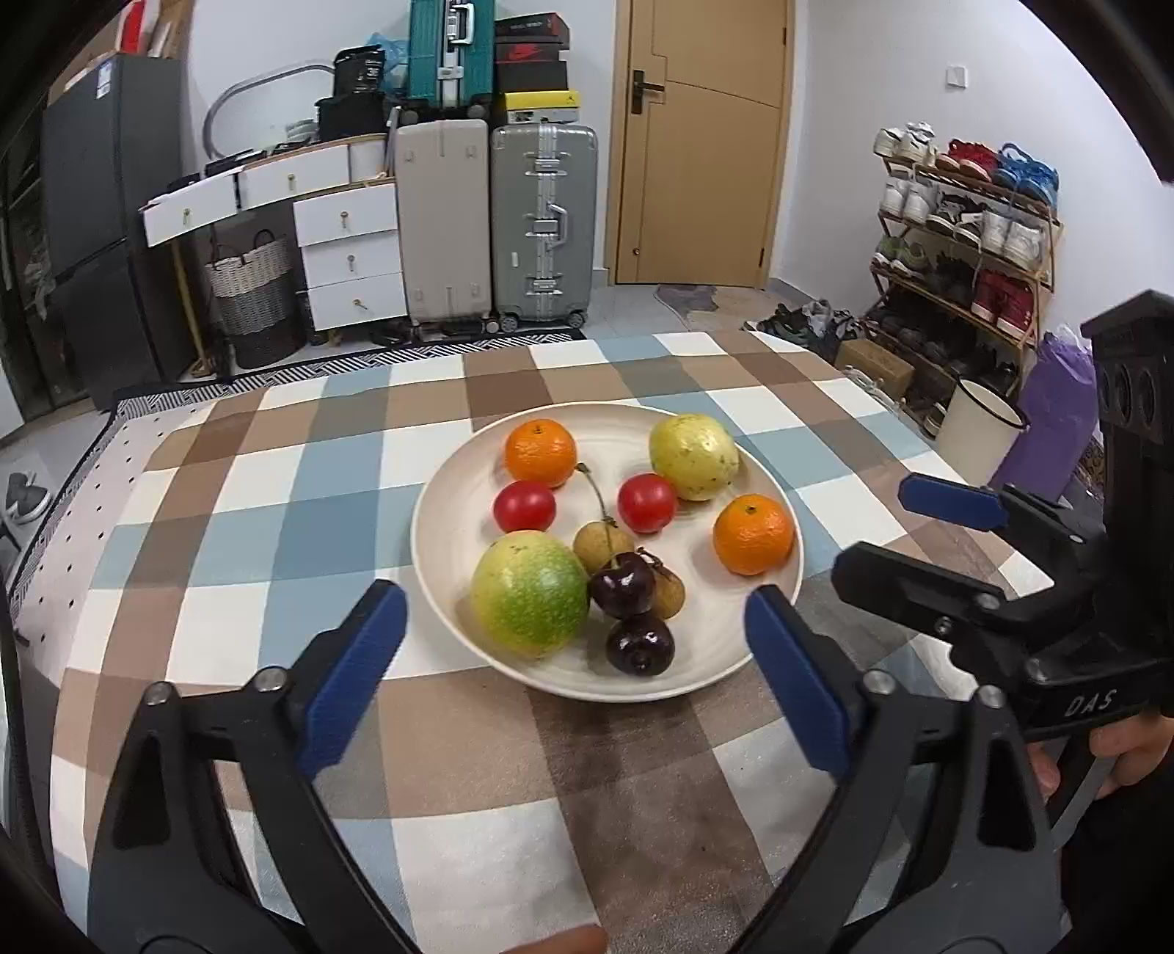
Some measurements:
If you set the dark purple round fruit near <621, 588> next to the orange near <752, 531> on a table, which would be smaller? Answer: dark purple round fruit
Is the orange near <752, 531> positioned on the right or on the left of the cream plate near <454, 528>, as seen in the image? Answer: right
